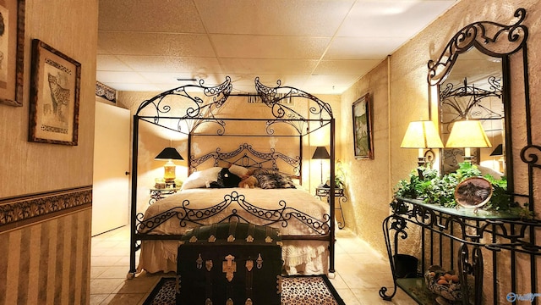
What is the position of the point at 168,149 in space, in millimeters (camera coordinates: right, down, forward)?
(-1858, -54, 4918)

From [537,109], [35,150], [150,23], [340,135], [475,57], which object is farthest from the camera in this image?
[340,135]

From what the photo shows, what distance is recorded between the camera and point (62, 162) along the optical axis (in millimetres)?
1597

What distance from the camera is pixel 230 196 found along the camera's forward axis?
3.25m

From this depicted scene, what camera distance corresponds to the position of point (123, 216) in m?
5.12

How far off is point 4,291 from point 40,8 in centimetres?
141

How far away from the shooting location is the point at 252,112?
5.53 metres

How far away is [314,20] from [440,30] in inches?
47.2

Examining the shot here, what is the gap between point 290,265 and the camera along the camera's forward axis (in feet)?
9.62

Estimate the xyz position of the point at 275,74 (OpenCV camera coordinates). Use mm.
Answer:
(89, -1247, 4348)

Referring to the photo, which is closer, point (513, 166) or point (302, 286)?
point (513, 166)

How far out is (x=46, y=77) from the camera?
144 cm

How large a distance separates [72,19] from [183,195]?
2.27 metres

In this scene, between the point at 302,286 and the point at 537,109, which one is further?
the point at 302,286

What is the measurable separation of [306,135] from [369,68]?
5.87ft

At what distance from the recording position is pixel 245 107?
5.52 meters

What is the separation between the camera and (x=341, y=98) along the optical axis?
18.3 feet

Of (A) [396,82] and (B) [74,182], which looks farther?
(A) [396,82]

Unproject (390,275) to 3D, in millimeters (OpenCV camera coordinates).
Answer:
(1359, 1388, 3043)

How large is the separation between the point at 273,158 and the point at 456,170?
11.2 feet

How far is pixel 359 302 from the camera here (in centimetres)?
247

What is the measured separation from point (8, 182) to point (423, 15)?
3.30m

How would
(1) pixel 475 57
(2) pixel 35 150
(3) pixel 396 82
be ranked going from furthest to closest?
(3) pixel 396 82 → (1) pixel 475 57 → (2) pixel 35 150
